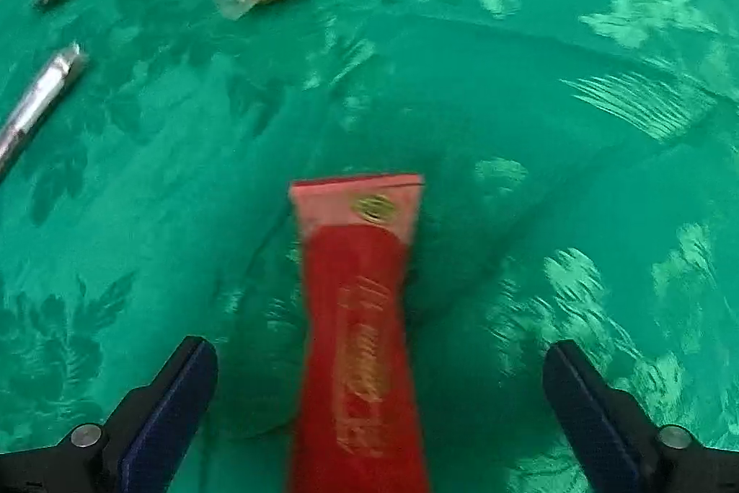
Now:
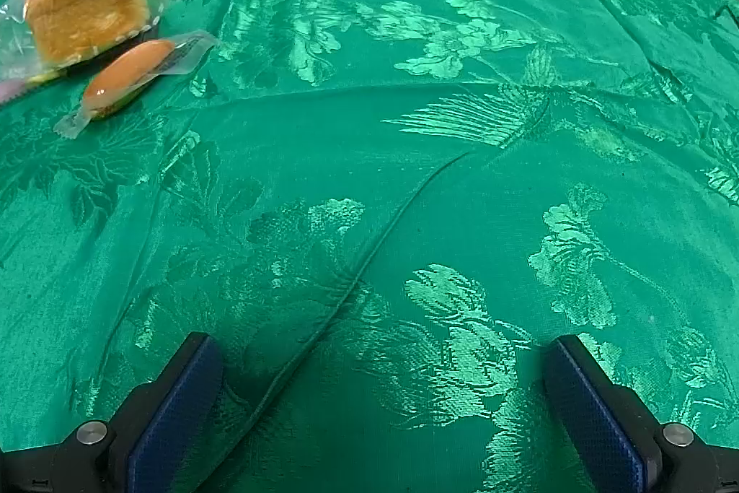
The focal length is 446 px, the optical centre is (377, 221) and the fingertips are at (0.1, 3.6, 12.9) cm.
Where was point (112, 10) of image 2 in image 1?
out of view
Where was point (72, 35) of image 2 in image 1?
out of view
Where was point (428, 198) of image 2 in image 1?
[585, 179]
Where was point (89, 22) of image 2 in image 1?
out of view
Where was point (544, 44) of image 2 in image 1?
[724, 36]
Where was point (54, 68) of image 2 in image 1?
out of view
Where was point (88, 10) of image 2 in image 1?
out of view
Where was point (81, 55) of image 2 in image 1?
out of view
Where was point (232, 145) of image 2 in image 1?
[407, 67]
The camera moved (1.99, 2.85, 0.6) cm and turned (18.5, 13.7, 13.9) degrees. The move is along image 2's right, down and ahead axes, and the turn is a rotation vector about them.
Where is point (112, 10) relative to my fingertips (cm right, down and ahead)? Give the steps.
Same point in image 1: out of view, so can't triangulate
Depth ≈ 19.0 cm
Right of the camera ≈ -14.4 cm
Down from the camera ≈ -11.4 cm
Offset = (right, down, depth) − fingertips = (-14.4, -11.4, 19.0) − (0.1, 3.6, 12.9) = (-14.5, -15.0, 6.1) cm
Between the fingers? no
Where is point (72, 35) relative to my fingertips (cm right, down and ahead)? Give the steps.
Same point in image 1: out of view, so can't triangulate
Depth ≈ 18.1 cm
Right of the camera ≈ -16.3 cm
Down from the camera ≈ -9.9 cm
Offset = (right, down, depth) − fingertips = (-16.3, -9.9, 18.1) − (0.1, 3.6, 12.9) = (-16.4, -13.5, 5.2) cm
Between the fingers? no
